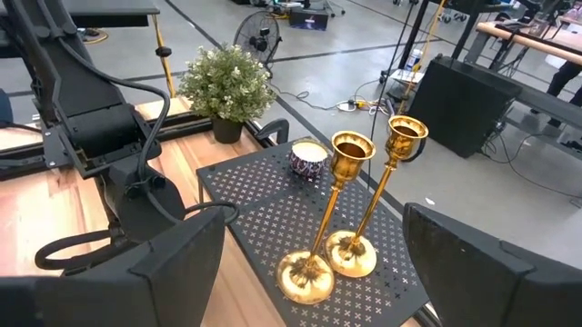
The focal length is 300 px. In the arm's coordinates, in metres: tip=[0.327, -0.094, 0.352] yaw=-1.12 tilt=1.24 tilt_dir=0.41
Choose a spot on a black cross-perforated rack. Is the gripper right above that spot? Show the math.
Black cross-perforated rack: at (282, 199)
Going straight down, the gripper lands: below the image
Gap right in the image ≈ 0.006 m
Gap up in the image ≈ 0.225 m
Image right, in the arm's axes = (cos(yaw), sin(yaw)) = (cos(-1.12), sin(-1.12)) = (0.436, -0.900)
Image up, in the arm's axes = (-sin(yaw), cos(yaw)) = (0.900, 0.436)
Move = gap right × image right + gap up × image up = 0.006 × (0.436, -0.900) + 0.225 × (0.900, 0.436) = (0.205, 0.093) m
Goal = tip + move = (0.327, -0.094) + (0.205, 0.093) = (0.532, -0.001) m
Length of the move = √(0.205² + 0.093²) = 0.225 m
Lined up (within 0.02 m)? 0.225 ≥ 0.02, so no
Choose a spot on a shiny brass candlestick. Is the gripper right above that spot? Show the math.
Shiny brass candlestick: at (304, 271)
Going straight down, the gripper lands: below the image
Gap right in the image ≈ 0.032 m
Gap up in the image ≈ 0.105 m
Image right, in the arm's axes = (cos(yaw), sin(yaw)) = (cos(-1.12), sin(-1.12)) = (0.436, -0.900)
Image up, in the arm's axes = (-sin(yaw), cos(yaw)) = (0.900, 0.436)
Move = gap right × image right + gap up × image up = 0.032 × (0.436, -0.900) + 0.105 × (0.900, 0.436) = (0.108, 0.017) m
Goal = tip + move = (0.327, -0.094) + (0.108, 0.017) = (0.435, -0.077) m
Length of the move = √(0.108² + 0.017²) = 0.109 m
Lined up (within 0.02 m)? 0.109 ≥ 0.02, so no
